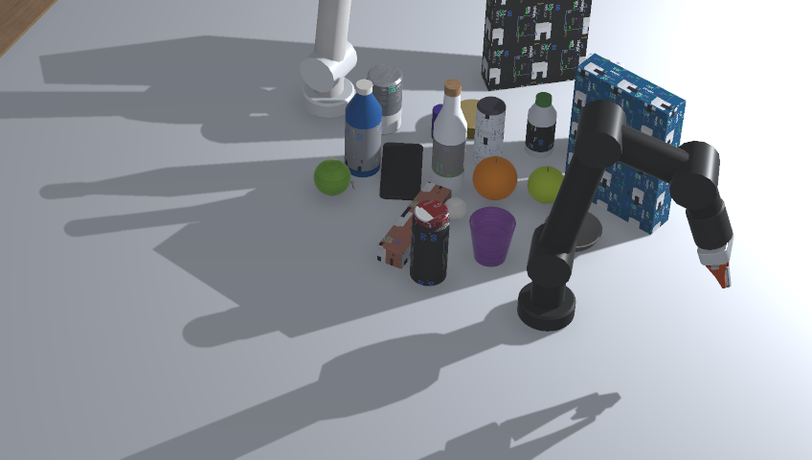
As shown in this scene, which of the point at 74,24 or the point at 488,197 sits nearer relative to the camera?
the point at 488,197

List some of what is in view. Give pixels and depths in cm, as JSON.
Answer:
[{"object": "bottle", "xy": [363, 131], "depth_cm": 395.6}, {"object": "jar", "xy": [429, 242], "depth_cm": 374.6}]

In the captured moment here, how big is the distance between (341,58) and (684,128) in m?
0.66

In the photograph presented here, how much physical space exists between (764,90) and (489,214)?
0.71m

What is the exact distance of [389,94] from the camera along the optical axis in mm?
4052

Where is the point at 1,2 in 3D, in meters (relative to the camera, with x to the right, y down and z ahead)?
(-0.803, -0.451, 4.374)

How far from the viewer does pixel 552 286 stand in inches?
145.02

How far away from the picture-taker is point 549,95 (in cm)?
402.6

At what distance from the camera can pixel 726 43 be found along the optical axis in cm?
436.4

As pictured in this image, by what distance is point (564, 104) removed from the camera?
13.794ft

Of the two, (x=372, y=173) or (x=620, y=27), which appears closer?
(x=372, y=173)

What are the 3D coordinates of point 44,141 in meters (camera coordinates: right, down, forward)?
(-0.669, -0.164, 4.076)

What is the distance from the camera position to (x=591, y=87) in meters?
3.84

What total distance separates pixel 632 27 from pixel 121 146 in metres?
1.06

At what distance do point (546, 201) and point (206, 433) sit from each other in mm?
803

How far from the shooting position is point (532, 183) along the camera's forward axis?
12.990 feet

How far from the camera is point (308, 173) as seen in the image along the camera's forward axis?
4.03 m
